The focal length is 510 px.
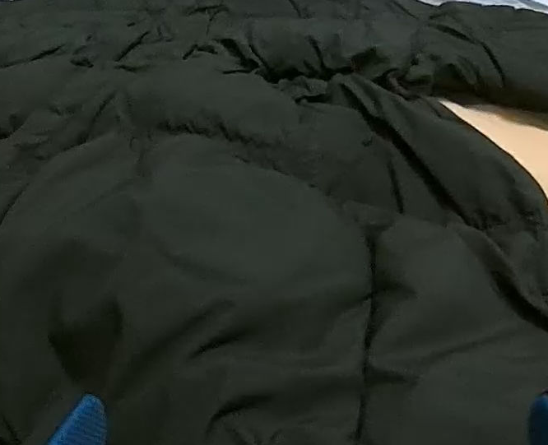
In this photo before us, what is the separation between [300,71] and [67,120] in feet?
0.59

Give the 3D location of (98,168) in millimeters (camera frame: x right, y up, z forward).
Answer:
(-79, 25, 217)

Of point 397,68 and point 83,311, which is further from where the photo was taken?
point 397,68

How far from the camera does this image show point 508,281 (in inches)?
8.06

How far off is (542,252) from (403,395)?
0.13 m

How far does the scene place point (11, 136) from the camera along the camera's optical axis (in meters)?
0.24

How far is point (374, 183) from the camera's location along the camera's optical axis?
279mm

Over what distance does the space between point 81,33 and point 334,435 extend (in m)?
0.43

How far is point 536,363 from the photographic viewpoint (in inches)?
5.92

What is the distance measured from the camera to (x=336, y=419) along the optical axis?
138 mm

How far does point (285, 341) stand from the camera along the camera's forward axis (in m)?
0.16

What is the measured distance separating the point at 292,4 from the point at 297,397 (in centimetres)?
48.7

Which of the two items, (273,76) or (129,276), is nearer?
(129,276)

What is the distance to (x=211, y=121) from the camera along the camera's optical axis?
25.5 cm

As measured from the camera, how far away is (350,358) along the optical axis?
0.16 meters

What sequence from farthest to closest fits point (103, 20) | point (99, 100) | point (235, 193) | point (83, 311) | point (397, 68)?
point (103, 20) > point (397, 68) > point (99, 100) > point (235, 193) > point (83, 311)

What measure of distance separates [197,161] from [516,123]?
12.10 inches

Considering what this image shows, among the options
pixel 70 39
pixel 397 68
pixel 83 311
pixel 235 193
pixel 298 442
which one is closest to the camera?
pixel 298 442

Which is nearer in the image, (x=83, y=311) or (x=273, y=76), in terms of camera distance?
(x=83, y=311)

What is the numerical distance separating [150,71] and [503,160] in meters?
0.22

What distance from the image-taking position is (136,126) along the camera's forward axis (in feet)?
0.84

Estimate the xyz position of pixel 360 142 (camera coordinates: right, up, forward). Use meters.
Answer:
(0.051, 0.047, 0.294)

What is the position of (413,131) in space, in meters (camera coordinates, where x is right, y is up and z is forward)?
(0.082, 0.055, 0.291)
